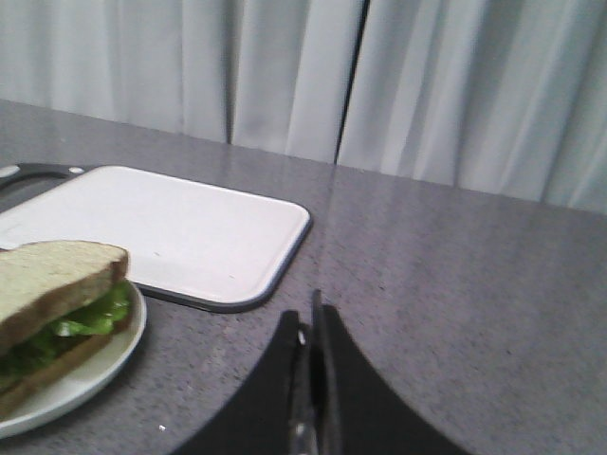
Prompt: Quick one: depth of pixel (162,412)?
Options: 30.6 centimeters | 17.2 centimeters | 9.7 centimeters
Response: 30.6 centimeters

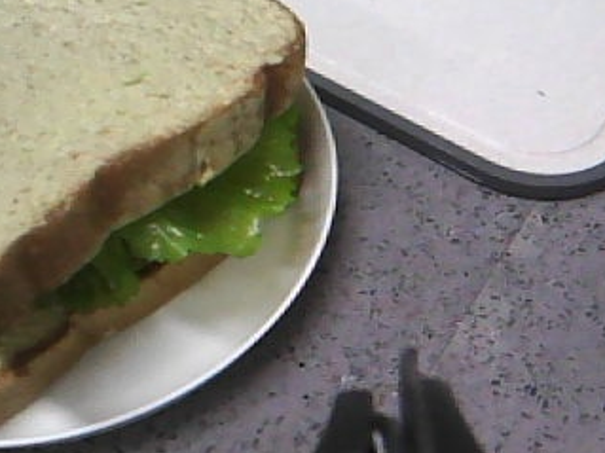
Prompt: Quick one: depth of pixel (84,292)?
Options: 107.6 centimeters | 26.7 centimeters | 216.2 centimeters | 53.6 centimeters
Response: 26.7 centimeters

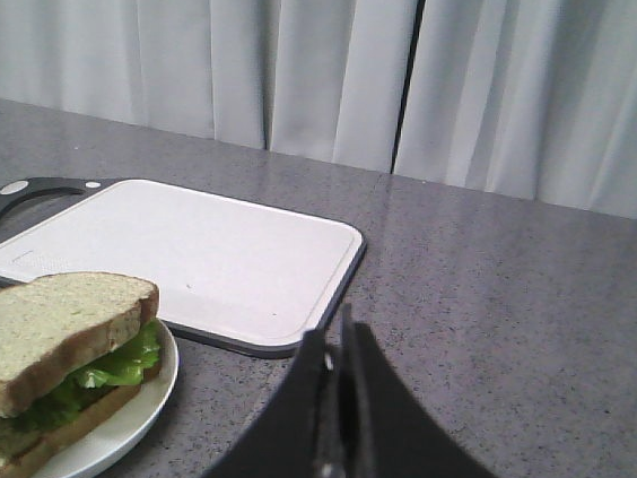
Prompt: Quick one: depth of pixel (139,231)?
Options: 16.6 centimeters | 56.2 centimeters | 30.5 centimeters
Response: 56.2 centimeters

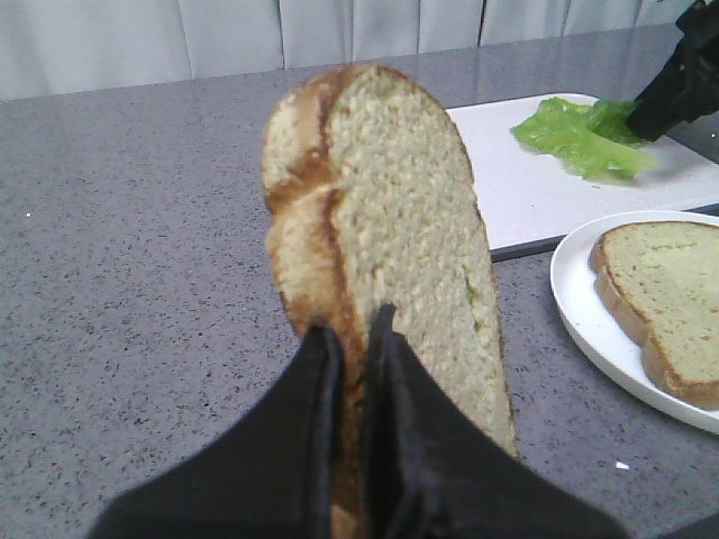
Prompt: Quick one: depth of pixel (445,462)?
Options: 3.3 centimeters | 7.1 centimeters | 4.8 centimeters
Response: 7.1 centimeters

